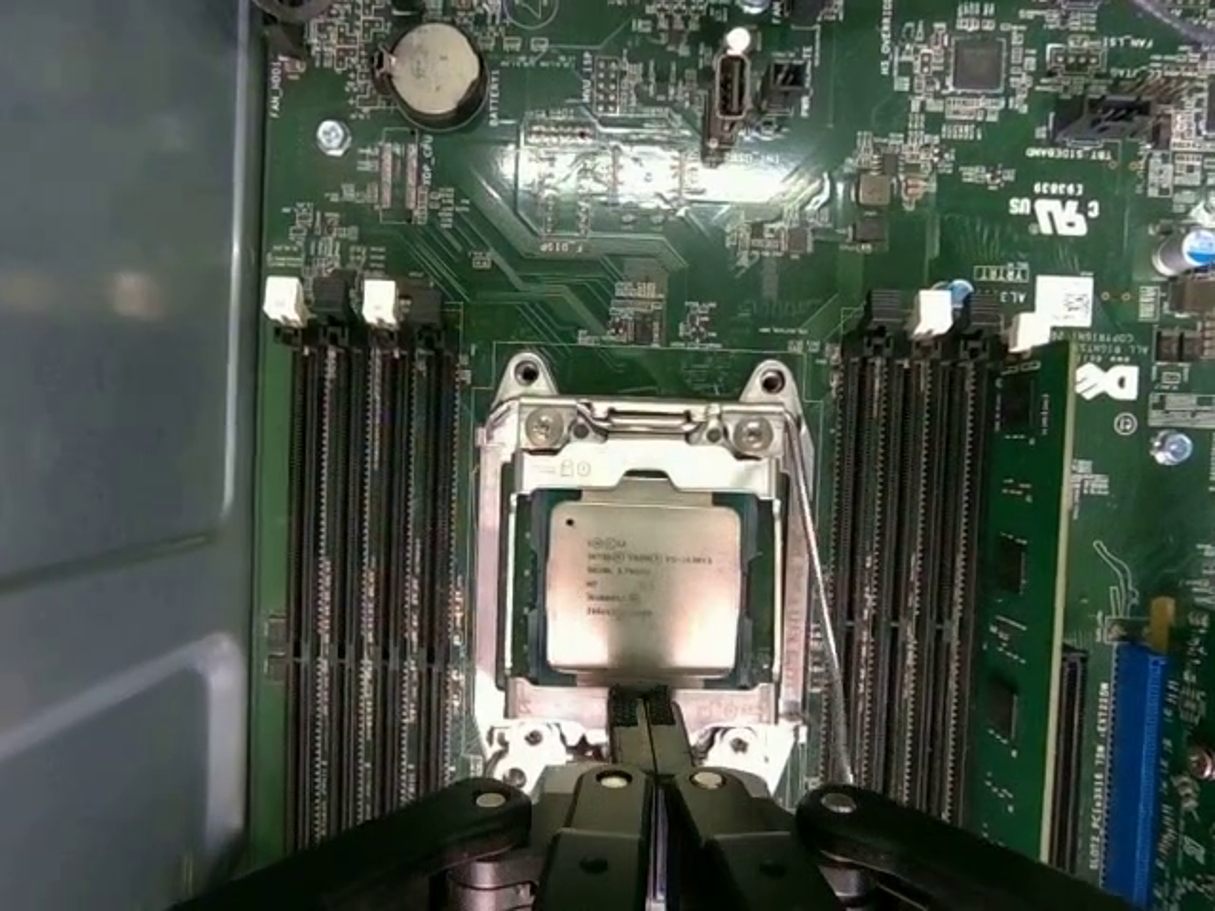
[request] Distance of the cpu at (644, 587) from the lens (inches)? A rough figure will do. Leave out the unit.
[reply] 7
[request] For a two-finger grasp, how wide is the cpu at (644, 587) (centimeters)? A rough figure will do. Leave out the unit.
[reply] 4
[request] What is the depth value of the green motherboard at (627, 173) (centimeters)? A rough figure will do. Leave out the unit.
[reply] 17
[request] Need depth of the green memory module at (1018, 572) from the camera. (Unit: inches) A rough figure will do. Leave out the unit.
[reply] 6
